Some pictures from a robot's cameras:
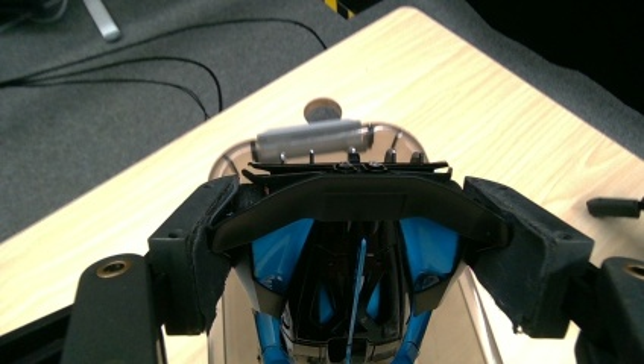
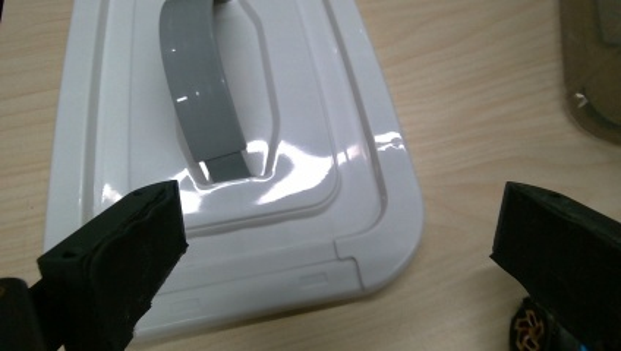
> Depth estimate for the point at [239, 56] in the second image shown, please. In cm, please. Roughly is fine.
approx. 19 cm
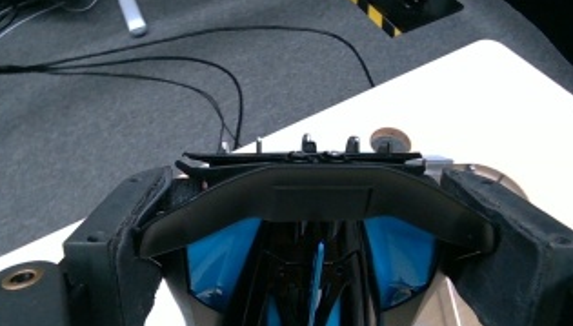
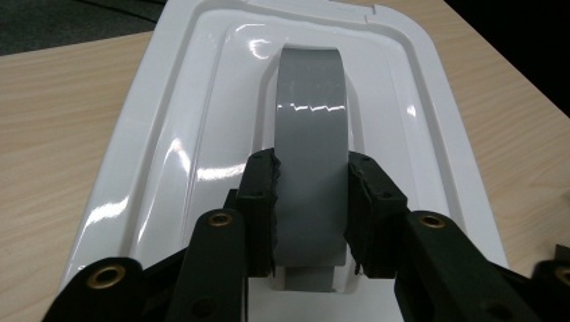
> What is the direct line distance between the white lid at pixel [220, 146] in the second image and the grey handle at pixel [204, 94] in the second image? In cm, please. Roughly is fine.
approx. 2 cm
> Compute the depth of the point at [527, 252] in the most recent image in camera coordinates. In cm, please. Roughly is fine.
approx. 27 cm
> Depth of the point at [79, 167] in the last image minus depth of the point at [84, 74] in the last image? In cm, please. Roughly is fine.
approx. -5 cm
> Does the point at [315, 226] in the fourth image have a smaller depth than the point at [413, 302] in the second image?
yes
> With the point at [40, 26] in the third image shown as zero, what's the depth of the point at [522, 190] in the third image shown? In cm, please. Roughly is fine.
approx. -118 cm
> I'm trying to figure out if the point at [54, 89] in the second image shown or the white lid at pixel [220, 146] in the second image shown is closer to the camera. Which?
the white lid at pixel [220, 146] in the second image shown
